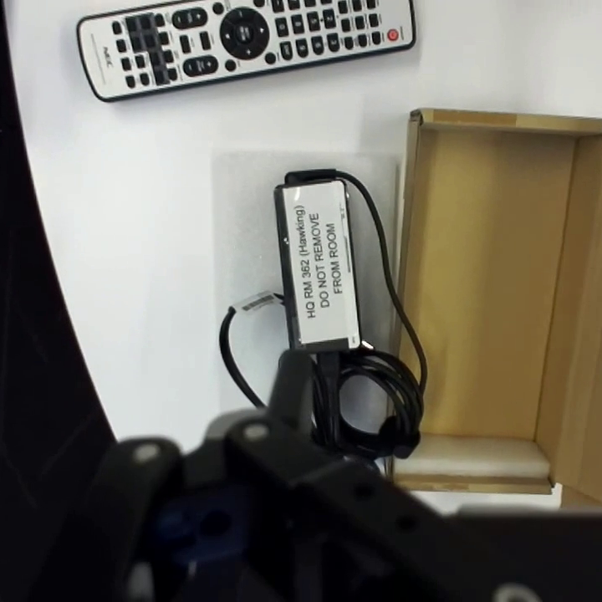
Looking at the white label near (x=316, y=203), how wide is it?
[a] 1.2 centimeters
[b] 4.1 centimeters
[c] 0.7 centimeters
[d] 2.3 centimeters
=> b
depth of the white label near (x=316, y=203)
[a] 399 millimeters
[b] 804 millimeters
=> a
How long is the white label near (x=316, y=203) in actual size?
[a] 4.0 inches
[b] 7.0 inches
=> a
